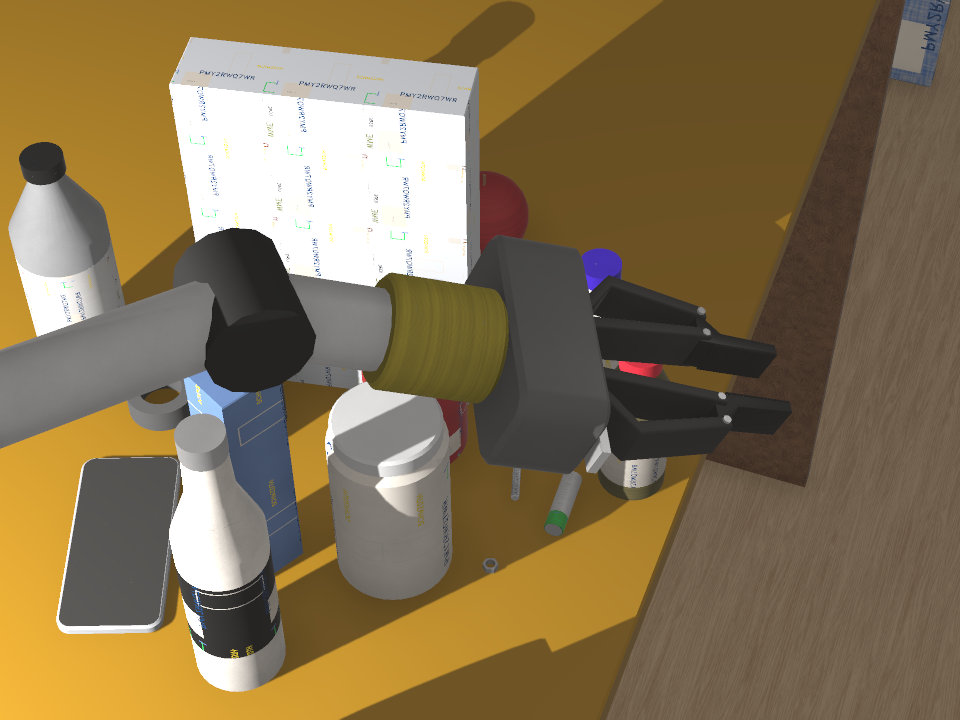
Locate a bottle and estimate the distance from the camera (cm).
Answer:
[224,564], 110.8 cm

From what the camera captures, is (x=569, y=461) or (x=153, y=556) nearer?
(x=569, y=461)

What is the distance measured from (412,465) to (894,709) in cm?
129.0

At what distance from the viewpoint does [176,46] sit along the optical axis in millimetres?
1667

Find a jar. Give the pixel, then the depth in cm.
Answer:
(390, 491), 116.3 cm

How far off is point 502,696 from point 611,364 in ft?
0.840

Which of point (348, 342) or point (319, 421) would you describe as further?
point (319, 421)

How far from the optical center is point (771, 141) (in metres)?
1.575

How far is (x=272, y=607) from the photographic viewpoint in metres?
1.173

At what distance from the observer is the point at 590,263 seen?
4.196 feet

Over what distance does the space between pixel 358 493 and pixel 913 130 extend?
2030 mm

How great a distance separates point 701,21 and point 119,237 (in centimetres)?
57.3

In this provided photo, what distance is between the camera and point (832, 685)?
228.5 centimetres

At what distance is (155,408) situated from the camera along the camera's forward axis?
1.352m

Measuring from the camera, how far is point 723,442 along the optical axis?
2.490 metres

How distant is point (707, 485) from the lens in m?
2.498

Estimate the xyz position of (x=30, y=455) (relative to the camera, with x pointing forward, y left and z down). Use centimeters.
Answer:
(134.7, 33.1, 7.0)

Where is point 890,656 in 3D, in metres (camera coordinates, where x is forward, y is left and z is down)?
(2.313, -0.518, 0.374)

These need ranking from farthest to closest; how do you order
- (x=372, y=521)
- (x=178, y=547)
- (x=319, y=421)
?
(x=319, y=421), (x=372, y=521), (x=178, y=547)
